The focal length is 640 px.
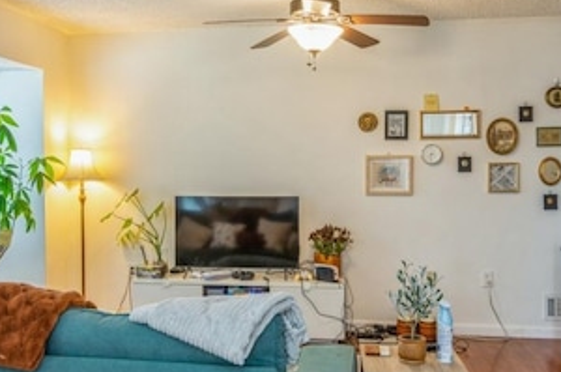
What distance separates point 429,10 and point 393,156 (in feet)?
3.84

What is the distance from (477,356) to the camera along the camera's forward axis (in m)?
4.61

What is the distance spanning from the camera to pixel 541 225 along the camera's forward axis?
504cm

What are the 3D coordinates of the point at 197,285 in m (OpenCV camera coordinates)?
(-0.64, 0.76, 4.91)

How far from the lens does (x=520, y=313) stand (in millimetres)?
5078

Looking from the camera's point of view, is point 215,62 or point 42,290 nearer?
point 42,290

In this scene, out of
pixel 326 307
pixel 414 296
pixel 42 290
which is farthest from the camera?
pixel 326 307

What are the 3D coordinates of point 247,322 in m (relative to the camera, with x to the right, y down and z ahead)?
(-0.11, 0.43, 2.04)

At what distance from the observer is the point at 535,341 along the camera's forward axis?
16.3 ft

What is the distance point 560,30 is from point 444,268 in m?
2.05

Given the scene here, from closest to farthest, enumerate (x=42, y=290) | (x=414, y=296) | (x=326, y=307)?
1. (x=42, y=290)
2. (x=414, y=296)
3. (x=326, y=307)

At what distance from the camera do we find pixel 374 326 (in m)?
5.09

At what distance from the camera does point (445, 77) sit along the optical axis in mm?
5101

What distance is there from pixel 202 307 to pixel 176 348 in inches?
6.1

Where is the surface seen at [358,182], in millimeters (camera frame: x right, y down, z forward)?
(628, -34, 5215)

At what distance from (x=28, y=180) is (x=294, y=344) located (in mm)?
3435

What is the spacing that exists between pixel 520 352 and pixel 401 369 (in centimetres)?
248

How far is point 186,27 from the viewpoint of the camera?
527 centimetres

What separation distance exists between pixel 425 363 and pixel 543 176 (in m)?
2.85

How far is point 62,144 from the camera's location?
17.6 ft

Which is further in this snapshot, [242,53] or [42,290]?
[242,53]

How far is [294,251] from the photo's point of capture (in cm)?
511
